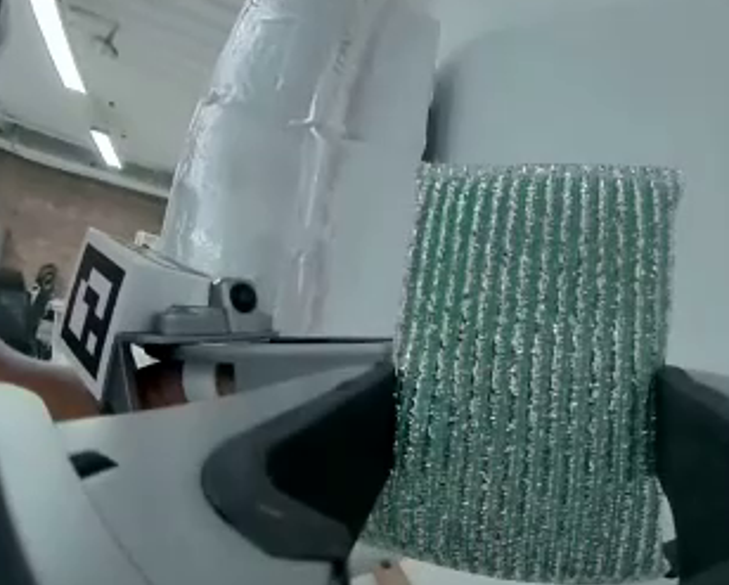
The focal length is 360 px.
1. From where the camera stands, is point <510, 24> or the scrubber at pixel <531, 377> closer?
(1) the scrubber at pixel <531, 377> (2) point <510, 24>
1
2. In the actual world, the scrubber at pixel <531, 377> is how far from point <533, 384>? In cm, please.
0.2 cm
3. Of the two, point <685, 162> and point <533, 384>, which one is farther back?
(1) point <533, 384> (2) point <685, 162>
2
